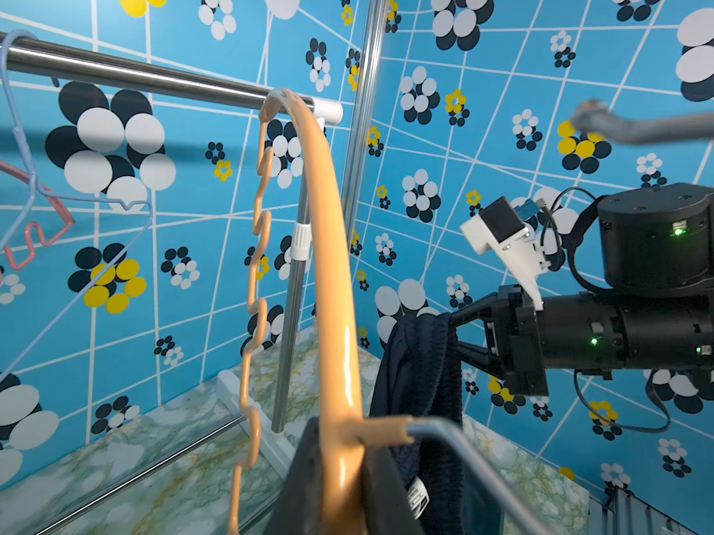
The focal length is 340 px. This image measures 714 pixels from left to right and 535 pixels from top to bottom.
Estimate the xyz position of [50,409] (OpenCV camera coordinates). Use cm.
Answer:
(-47.5, 20.5, 50.1)

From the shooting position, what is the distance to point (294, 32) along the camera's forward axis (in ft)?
2.064

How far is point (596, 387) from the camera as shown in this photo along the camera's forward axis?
2.317 feet

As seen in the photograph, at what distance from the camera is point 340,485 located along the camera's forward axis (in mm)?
78

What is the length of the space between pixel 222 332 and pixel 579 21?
0.881m

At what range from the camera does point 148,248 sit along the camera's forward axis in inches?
21.23

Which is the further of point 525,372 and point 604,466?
point 604,466

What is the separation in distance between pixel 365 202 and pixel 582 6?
551 millimetres

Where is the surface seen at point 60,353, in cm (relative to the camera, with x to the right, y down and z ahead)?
(-45.0, 12.0, 48.6)

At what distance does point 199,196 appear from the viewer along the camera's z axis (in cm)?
58.5

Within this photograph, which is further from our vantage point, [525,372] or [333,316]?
[525,372]

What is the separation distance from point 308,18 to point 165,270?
540mm

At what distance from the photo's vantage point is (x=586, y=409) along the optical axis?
28.56 inches

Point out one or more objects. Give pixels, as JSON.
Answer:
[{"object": "orange hanger", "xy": [333, 275]}]

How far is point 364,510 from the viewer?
3.06 inches

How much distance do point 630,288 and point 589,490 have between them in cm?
69.7

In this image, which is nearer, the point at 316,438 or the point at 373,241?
the point at 316,438

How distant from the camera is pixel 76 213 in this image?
1.445 ft
